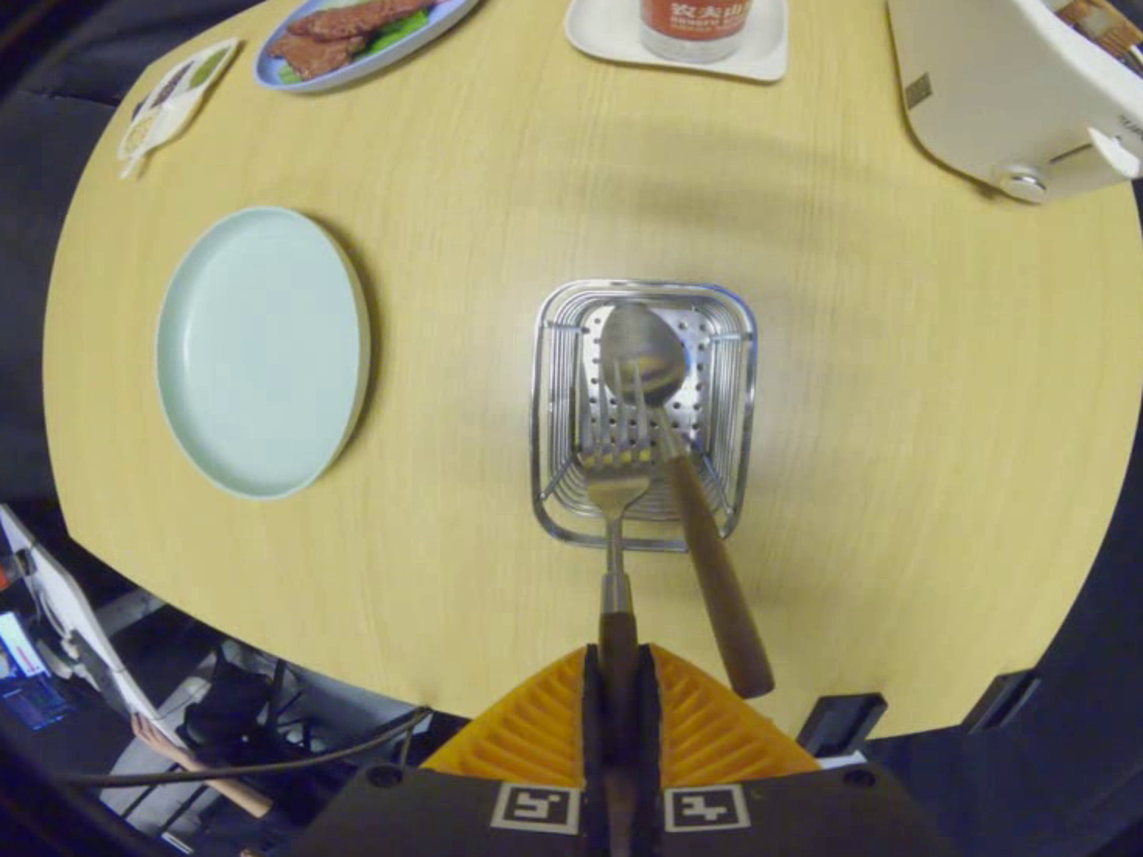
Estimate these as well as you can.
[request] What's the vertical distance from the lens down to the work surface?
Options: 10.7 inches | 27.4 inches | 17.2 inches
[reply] 10.7 inches
